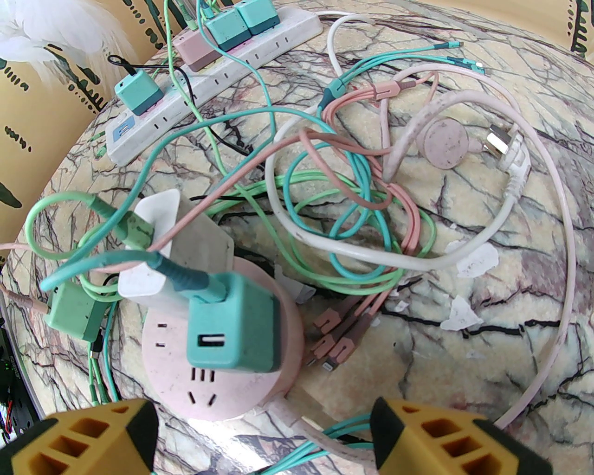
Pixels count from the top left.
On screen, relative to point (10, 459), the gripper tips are higher.
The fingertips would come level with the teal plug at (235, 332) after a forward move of 2.8 centimeters.
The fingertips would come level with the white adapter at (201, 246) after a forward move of 7.7 centimeters.
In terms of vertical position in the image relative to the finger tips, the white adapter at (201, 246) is further up.
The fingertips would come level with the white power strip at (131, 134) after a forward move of 27.2 centimeters.
